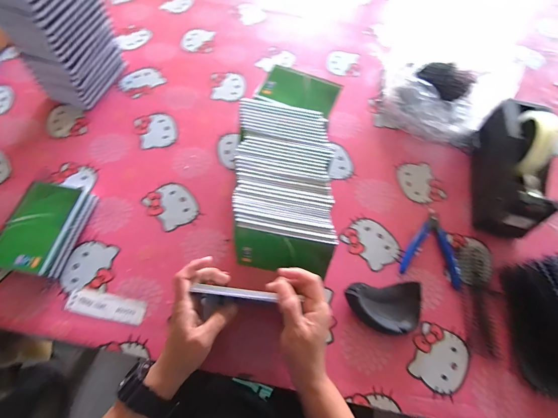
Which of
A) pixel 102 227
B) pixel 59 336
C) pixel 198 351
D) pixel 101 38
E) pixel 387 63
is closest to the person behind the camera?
pixel 198 351

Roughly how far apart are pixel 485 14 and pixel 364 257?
2.502 ft

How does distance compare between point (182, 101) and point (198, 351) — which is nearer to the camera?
point (198, 351)

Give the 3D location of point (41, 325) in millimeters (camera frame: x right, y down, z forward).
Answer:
(-317, 156, 400)

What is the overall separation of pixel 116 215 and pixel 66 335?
17.6cm

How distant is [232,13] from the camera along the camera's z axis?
27.38 inches

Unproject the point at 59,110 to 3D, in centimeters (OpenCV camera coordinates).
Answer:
(-40.3, -18.1, 54.8)

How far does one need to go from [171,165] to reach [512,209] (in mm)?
527

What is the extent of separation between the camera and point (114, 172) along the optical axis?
1.654 feet

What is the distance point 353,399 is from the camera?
1.226 feet

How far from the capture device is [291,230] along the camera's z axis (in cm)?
39.5

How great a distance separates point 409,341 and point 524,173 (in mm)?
293

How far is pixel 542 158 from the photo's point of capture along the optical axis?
418 mm

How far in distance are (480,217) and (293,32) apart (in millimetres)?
559

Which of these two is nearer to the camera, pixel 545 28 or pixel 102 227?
pixel 102 227

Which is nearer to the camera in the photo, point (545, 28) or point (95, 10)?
point (95, 10)

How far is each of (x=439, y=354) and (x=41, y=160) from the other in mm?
682

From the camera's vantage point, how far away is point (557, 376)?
1.208 ft

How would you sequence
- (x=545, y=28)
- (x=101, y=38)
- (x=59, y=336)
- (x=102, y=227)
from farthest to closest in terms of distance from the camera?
1. (x=545, y=28)
2. (x=101, y=38)
3. (x=102, y=227)
4. (x=59, y=336)

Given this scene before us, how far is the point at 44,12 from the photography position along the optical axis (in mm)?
413

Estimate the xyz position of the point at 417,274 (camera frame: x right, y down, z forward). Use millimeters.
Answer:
(206, 98, 445)

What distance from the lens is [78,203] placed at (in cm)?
44.3

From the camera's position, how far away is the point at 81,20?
476mm
